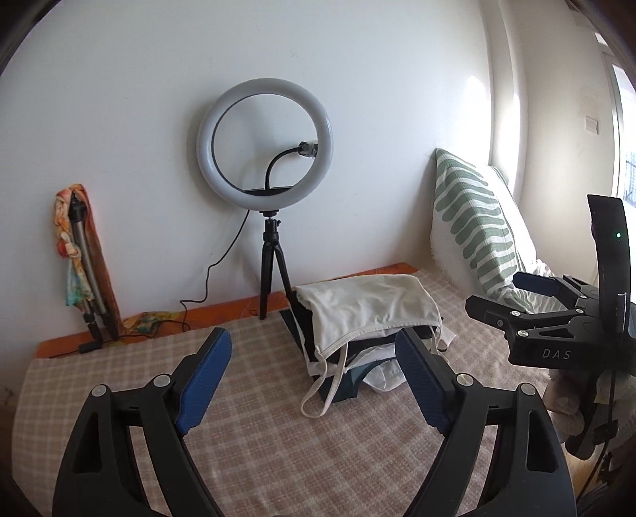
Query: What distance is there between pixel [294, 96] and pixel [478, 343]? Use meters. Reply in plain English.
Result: About 0.617 meters, straight-line.
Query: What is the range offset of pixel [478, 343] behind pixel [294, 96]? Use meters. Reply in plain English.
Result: Approximately 0.086 meters.
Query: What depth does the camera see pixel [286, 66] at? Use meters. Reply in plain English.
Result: That's 0.391 meters.
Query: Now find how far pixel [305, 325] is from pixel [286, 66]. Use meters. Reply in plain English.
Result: roughly 0.519 meters
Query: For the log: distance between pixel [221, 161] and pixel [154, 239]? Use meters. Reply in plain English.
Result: About 0.207 meters apart.
